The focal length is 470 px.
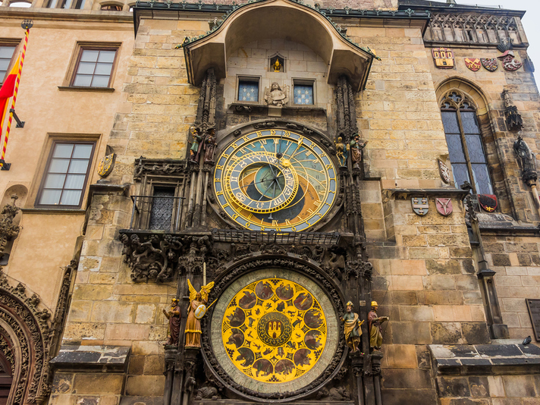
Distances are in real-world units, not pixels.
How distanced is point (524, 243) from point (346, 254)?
192 inches

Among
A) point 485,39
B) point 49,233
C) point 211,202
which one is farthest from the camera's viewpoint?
point 485,39

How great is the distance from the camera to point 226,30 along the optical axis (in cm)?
931

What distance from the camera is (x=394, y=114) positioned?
969cm

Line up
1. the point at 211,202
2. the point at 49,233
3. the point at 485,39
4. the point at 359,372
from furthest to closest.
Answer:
the point at 485,39
the point at 49,233
the point at 211,202
the point at 359,372

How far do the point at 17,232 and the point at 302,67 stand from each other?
22.9 feet

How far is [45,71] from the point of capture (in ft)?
40.4

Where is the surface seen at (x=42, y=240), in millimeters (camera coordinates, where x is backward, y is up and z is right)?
(-9978, -804, -4782)

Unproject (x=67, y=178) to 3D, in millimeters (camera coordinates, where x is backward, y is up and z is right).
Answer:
(-10953, 551, -4660)

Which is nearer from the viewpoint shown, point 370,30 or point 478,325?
point 478,325

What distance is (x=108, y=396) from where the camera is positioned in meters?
6.89

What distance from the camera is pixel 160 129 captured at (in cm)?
929

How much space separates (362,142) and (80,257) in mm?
5637

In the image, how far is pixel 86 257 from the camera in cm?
802

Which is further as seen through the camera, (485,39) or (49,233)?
(485,39)

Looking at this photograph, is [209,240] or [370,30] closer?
[209,240]

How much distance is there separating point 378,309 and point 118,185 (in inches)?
199

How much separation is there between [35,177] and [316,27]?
707cm

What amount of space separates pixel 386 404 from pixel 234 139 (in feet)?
17.3

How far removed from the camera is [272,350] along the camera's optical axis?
729cm

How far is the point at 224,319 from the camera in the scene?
7397mm

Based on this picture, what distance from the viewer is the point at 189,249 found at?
25.1ft

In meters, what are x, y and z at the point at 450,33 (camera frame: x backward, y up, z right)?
(-13.09, 4.74, 5.08)
